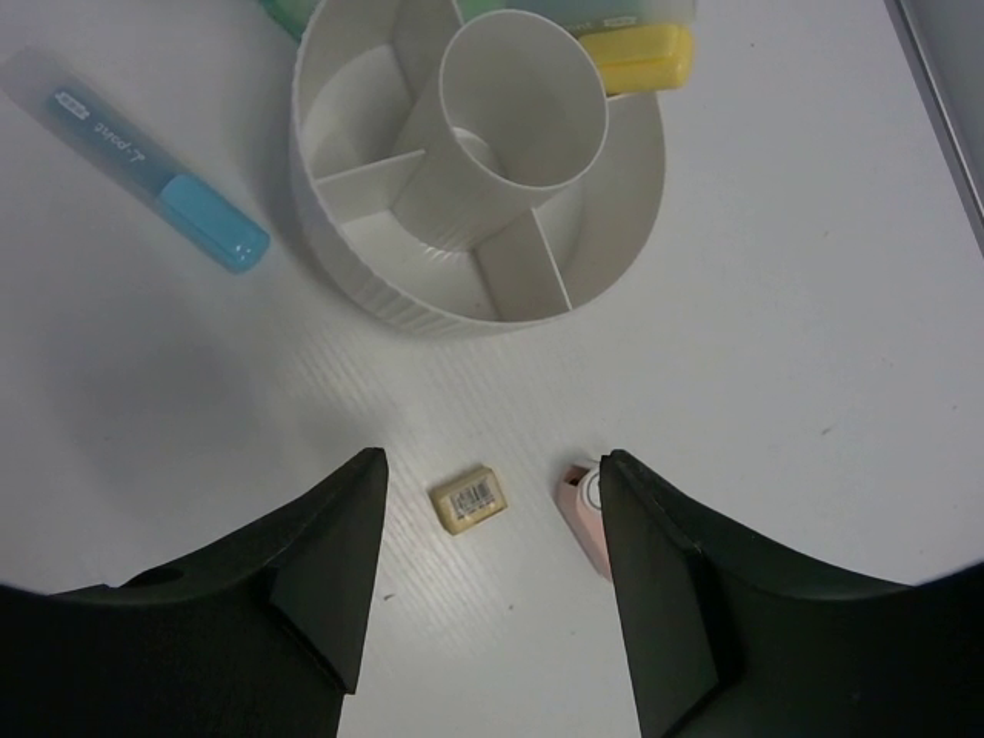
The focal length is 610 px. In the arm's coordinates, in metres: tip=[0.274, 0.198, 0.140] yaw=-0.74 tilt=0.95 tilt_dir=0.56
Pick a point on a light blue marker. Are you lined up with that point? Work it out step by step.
Light blue marker: pixel (203, 216)
Going straight down, the gripper lands at: (383, 436)
Offset right in the image: about -0.080 m
Offset up in the image: about 0.098 m
Image right, in the arm's axes = (cos(yaw), sin(yaw)) = (cos(-0.74), sin(-0.74)) = (0.738, -0.674)
Image up, in the arm's axes = (-sin(yaw), cos(yaw)) = (0.674, 0.738)
Move = offset right * image right + offset up * image up = -0.080 * (0.738, -0.674) + 0.098 * (0.674, 0.738) = (0.007, 0.126) m
Target = tip + move = (0.274, 0.198) + (0.007, 0.126) = (0.281, 0.324) m
Distance to move = sqrt(0.007^2 + 0.126^2) = 0.126 m
Lined up (within 0.02 m)? 0.126 >= 0.02, so no
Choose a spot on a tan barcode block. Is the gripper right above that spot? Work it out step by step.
Tan barcode block: pixel (472, 498)
Going straight down, the gripper lands at: (383, 436)
Offset right in the image: about 0.042 m
Offset up in the image: about -0.032 m
Image right, in the arm's axes = (cos(yaw), sin(yaw)) = (cos(-0.74), sin(-0.74)) = (0.738, -0.674)
Image up, in the arm's axes = (-sin(yaw), cos(yaw)) = (0.674, 0.738)
Move = offset right * image right + offset up * image up = 0.042 * (0.738, -0.674) + (-0.032) * (0.674, 0.738) = (0.009, -0.052) m
Target = tip + move = (0.274, 0.198) + (0.009, -0.052) = (0.283, 0.146) m
Distance to move = sqrt(0.009^2 + (-0.052)^2) = 0.053 m
Lined up (within 0.02 m)? 0.053 >= 0.02, so no
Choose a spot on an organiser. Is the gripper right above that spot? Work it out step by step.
Organiser: pixel (480, 192)
Going straight down, the gripper lands at: (383, 436)
Offset right in the image: about 0.019 m
Offset up in the image: about 0.090 m
Image right, in the arm's axes = (cos(yaw), sin(yaw)) = (cos(-0.74), sin(-0.74)) = (0.738, -0.674)
Image up, in the arm's axes = (-sin(yaw), cos(yaw)) = (0.674, 0.738)
Move = offset right * image right + offset up * image up = 0.019 * (0.738, -0.674) + 0.090 * (0.674, 0.738) = (0.075, 0.054) m
Target = tip + move = (0.274, 0.198) + (0.075, 0.054) = (0.349, 0.252) m
Distance to move = sqrt(0.075^2 + 0.054^2) = 0.092 m
Lined up (within 0.02 m)? 0.092 >= 0.02, so no
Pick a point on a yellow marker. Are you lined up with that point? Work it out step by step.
Yellow marker: pixel (643, 57)
Going straight down, the gripper lands at: (383, 436)
Offset right in the image: about 0.080 m
Offset up in the image: about 0.146 m
Image right, in the arm's axes = (cos(yaw), sin(yaw)) = (cos(-0.74), sin(-0.74)) = (0.738, -0.674)
Image up, in the arm's axes = (-sin(yaw), cos(yaw)) = (0.674, 0.738)
Move = offset right * image right + offset up * image up = 0.080 * (0.738, -0.674) + 0.146 * (0.674, 0.738) = (0.157, 0.054) m
Target = tip + move = (0.274, 0.198) + (0.157, 0.054) = (0.431, 0.252) m
Distance to move = sqrt(0.157^2 + 0.054^2) = 0.166 m
Lined up (within 0.02 m)? 0.166 >= 0.02, so no
